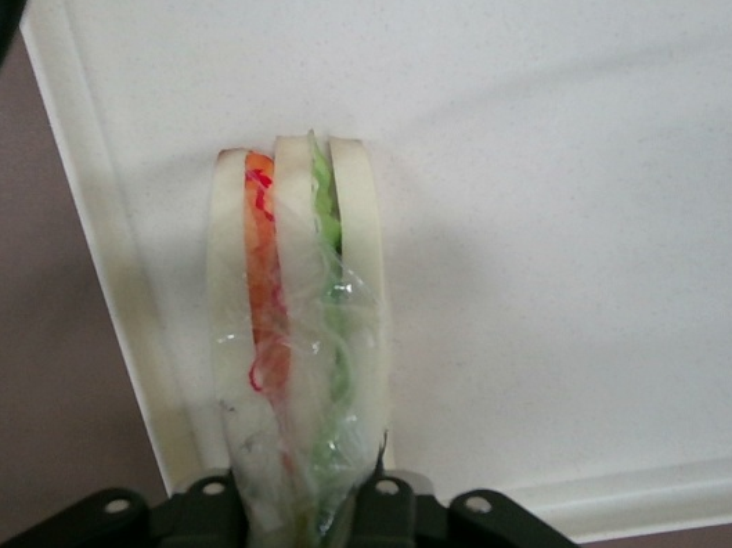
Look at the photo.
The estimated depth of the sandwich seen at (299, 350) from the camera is 13.1 cm.
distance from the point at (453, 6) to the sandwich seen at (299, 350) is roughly 12.0 cm
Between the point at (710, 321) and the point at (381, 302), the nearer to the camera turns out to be the point at (381, 302).
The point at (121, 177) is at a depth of 18.4 cm.
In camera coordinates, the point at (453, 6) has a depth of 17.1 cm.
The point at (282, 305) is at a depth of 13.8 cm.
